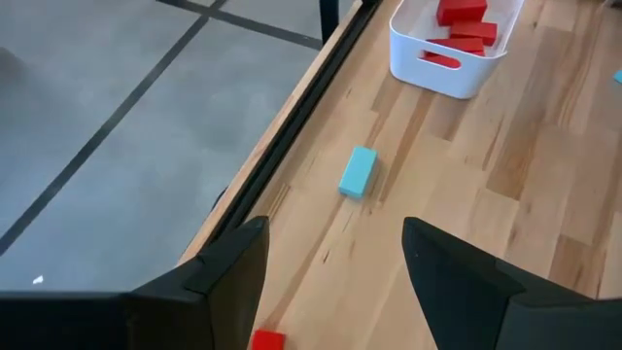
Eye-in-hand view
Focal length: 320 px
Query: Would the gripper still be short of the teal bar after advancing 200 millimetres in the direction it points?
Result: yes
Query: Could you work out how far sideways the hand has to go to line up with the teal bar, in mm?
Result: right: 44 millimetres
